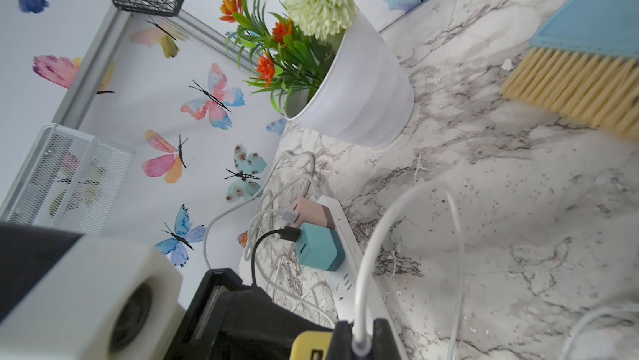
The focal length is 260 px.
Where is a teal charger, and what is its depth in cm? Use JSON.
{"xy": [319, 246], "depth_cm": 26.3}
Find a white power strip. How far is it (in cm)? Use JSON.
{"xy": [342, 278], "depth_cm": 27.1}
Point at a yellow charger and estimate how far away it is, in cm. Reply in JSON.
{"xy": [311, 344], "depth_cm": 9.3}
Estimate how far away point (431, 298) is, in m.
0.213
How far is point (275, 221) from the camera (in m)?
0.542
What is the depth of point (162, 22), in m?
0.597
